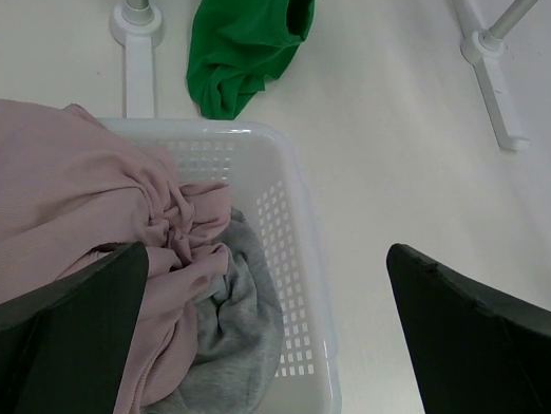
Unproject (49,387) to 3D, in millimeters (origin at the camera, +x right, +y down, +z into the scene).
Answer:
(-47, 37, 85)

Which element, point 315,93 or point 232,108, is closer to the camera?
point 232,108

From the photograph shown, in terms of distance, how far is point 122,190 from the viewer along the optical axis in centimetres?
27.5

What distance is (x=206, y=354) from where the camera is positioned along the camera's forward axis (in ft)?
1.021

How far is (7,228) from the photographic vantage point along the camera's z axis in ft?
0.755

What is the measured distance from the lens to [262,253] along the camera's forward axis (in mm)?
372

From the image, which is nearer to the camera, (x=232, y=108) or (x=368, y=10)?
(x=232, y=108)

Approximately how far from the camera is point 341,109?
0.533m

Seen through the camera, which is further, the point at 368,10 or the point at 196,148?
the point at 368,10

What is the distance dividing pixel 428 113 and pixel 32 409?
1.901ft

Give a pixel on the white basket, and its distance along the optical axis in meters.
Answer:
[306, 250], 0.334 meters

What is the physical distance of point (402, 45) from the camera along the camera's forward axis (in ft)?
1.996

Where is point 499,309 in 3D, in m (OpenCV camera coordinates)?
(0.047, 0.022, 0.086)

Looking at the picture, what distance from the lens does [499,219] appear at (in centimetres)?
53.1

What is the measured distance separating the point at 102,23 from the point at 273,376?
0.442 metres

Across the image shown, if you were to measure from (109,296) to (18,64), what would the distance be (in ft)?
1.445

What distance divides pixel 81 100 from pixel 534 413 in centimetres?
47.9

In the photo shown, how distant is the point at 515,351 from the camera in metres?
0.074
